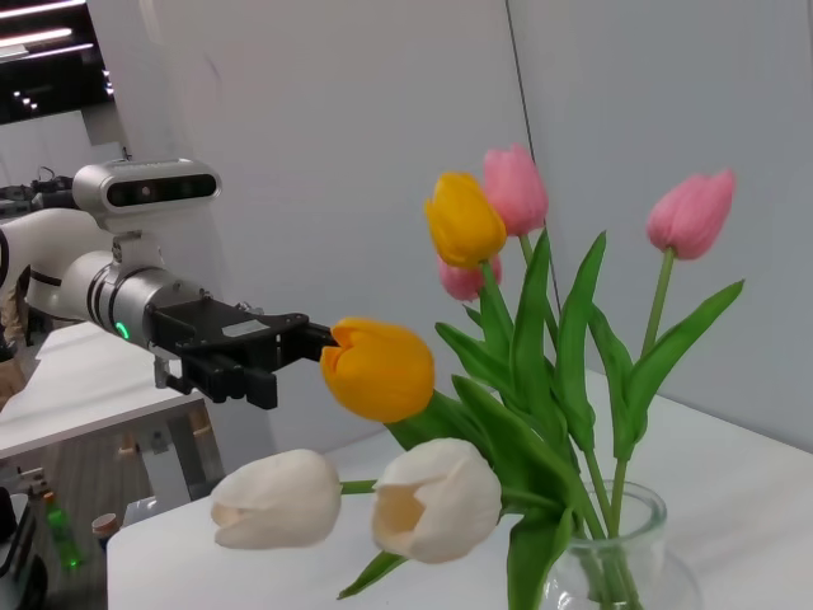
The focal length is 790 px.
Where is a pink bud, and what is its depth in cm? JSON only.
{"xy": [687, 219], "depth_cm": 36.7}
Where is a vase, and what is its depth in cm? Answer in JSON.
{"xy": [593, 566], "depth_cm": 33.0}
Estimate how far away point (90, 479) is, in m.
2.34
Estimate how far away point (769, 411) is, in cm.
69.6
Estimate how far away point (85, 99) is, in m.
2.81
